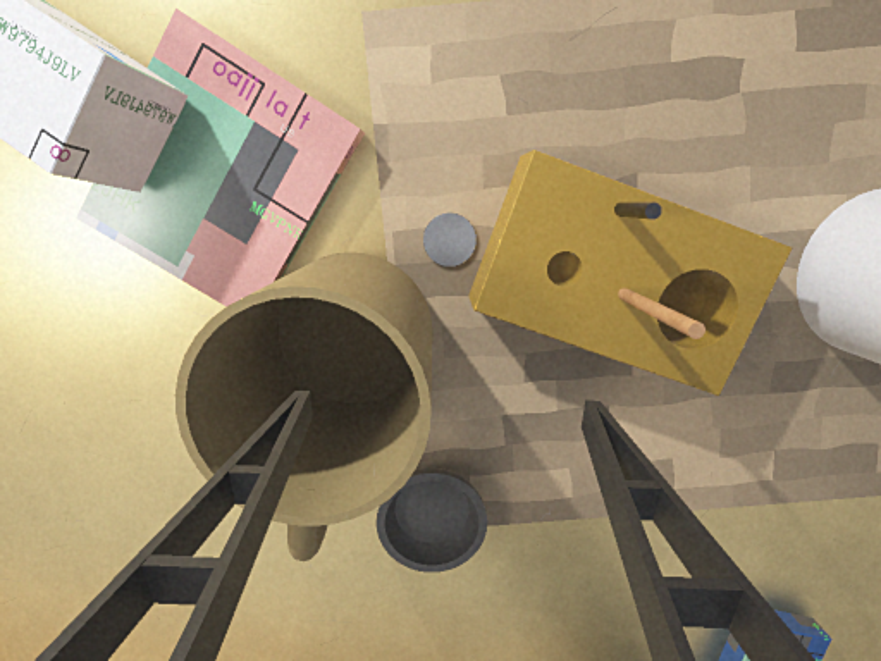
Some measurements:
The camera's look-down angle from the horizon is 77 degrees.
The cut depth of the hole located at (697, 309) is 2.8 centimetres.
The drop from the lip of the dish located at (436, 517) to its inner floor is 1.2 centimetres.
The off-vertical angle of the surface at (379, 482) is 1 degree.
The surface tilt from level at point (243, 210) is 0 degrees.
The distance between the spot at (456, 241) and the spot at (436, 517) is 13.9 centimetres.
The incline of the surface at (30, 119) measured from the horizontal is 14 degrees.
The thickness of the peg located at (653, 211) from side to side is 0.6 centimetres.
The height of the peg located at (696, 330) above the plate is 6.3 centimetres.
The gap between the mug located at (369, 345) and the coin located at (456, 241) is 1.3 centimetres.
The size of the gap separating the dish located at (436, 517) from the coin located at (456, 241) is 9.7 centimetres.
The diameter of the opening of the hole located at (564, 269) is 1.4 centimetres.
